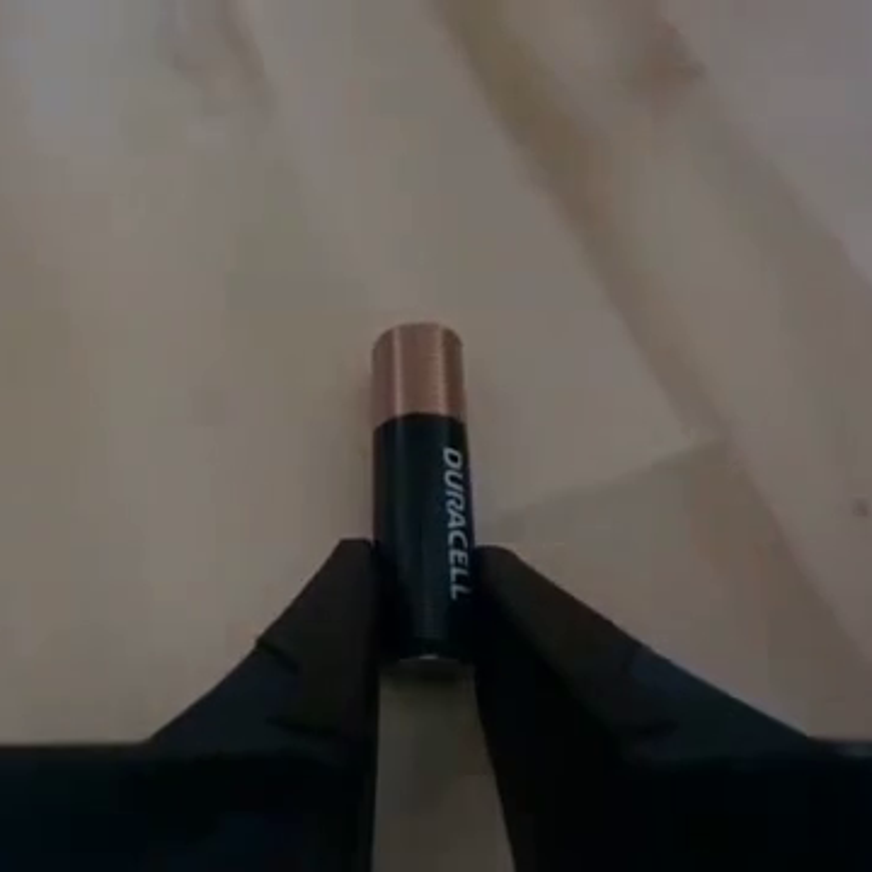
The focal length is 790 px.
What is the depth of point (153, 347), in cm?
12.3
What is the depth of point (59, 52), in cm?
15.2
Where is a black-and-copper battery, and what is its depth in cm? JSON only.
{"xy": [420, 485], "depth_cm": 10.4}
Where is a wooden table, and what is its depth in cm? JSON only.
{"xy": [3, 364], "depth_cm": 12.0}
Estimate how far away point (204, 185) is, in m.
0.139
